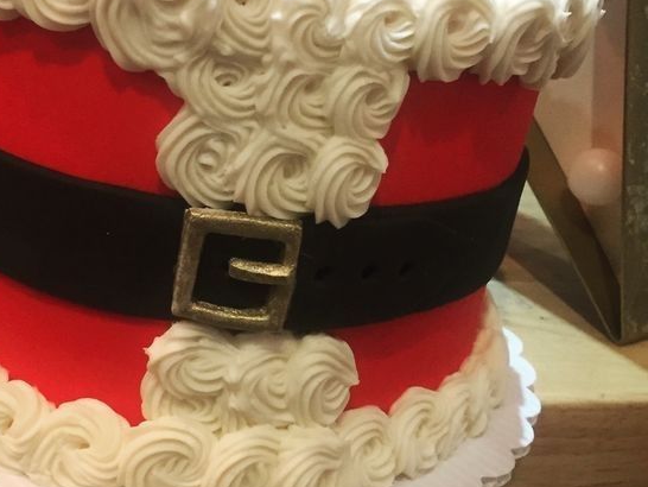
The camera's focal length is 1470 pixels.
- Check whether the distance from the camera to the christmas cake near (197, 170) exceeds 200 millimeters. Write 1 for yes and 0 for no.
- 1
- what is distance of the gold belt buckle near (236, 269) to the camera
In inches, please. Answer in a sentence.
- The estimated depth of the gold belt buckle near (236, 269) from the camera is 18.5 inches.
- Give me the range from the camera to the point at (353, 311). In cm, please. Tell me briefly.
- The point at (353, 311) is at a depth of 49.4 centimeters.
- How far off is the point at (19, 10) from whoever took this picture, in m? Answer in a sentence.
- The distance between the lens and the point at (19, 10) is 0.457 meters.
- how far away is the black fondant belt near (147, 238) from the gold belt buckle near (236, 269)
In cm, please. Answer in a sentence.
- Going straight from the gold belt buckle near (236, 269) to the black fondant belt near (147, 238) covers 3.0 centimeters.
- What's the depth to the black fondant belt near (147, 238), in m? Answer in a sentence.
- The estimated depth of the black fondant belt near (147, 238) from the camera is 0.469 meters.
